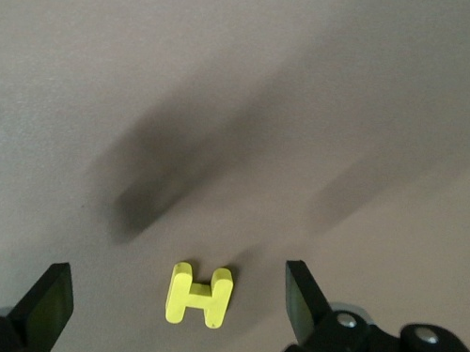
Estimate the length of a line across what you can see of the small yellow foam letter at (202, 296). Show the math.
True size ≈ 3.0 cm
Edge pixels: (168, 291), (229, 300)
Size in pixels = √((229 − 168)² + (300 − 291)²) = 62 px
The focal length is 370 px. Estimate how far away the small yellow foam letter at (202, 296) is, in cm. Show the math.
Depth = focal length × true size ÷ size in pixels = 370 × 3.0 ÷ 62 = 17.9 cm
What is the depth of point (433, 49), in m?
0.151
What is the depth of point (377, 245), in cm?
18.2
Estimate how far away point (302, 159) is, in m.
0.165
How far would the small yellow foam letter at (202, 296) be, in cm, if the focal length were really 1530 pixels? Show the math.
Depth = focal length × true size ÷ size in pixels = 1530 × 3.0 ÷ 62 = 74.0 cm
